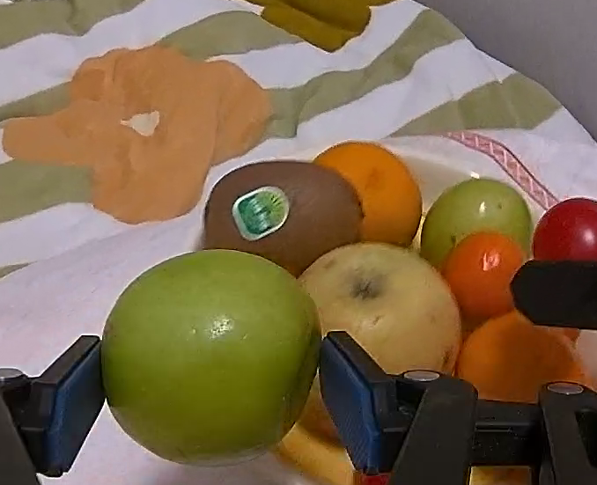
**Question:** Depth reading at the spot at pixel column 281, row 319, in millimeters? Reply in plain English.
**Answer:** In camera coordinates, the spot at pixel column 281, row 319 has a depth of 138 mm.

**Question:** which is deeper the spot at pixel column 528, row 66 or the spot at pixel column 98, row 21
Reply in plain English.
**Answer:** Between the spot at pixel column 528, row 66 and the spot at pixel column 98, row 21, the more distant from the lens is the spot at pixel column 528, row 66.

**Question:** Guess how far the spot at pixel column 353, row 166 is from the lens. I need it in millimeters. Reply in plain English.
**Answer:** Seen from the camera, the spot at pixel column 353, row 166 lies at a depth of 296 mm.

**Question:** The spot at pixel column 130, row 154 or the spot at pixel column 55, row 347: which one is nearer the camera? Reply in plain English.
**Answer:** Between the spot at pixel column 55, row 347 and the spot at pixel column 130, row 154, the nearer to the camera turns out to be the spot at pixel column 55, row 347.

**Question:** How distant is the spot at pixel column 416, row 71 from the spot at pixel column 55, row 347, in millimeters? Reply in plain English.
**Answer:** Measured point to point, the spot at pixel column 55, row 347 and the spot at pixel column 416, row 71 are 579 mm apart.

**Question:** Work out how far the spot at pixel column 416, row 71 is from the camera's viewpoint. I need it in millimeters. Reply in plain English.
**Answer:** The distance between the camera and the spot at pixel column 416, row 71 comes out to 736 mm.

